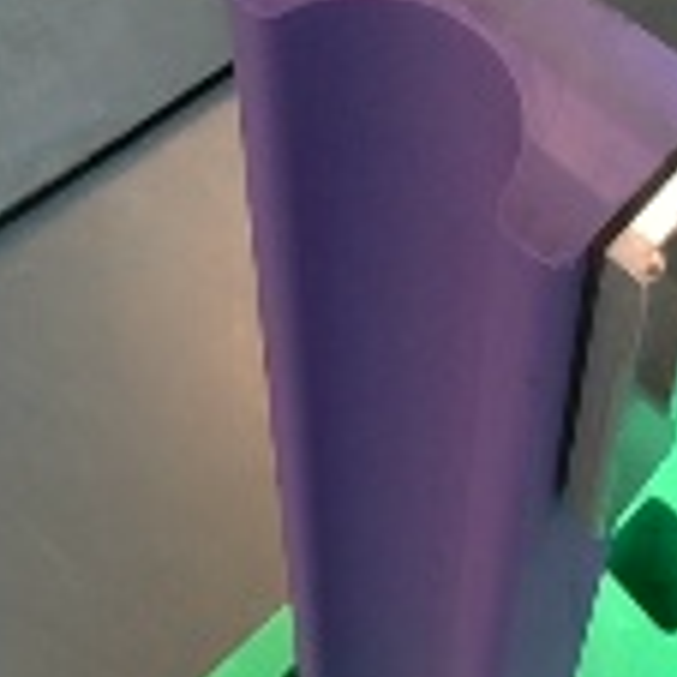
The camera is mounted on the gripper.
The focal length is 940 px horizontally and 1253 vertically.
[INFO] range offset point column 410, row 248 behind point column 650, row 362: 4.0 centimeters
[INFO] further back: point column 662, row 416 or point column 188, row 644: point column 188, row 644
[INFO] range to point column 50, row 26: 41.8 centimeters
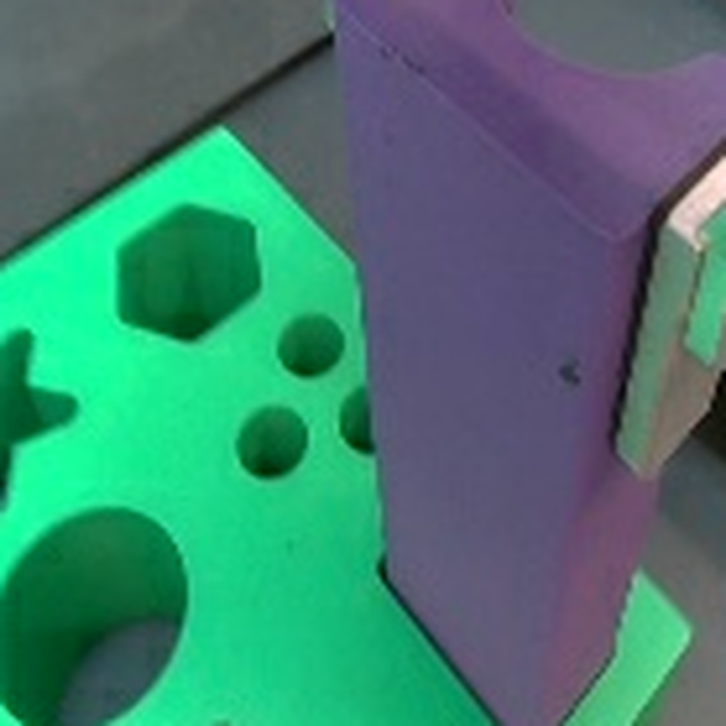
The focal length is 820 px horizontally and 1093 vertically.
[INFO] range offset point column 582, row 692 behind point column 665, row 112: 8.9 centimeters
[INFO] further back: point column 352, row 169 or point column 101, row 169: point column 101, row 169
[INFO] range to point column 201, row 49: 41.0 centimeters
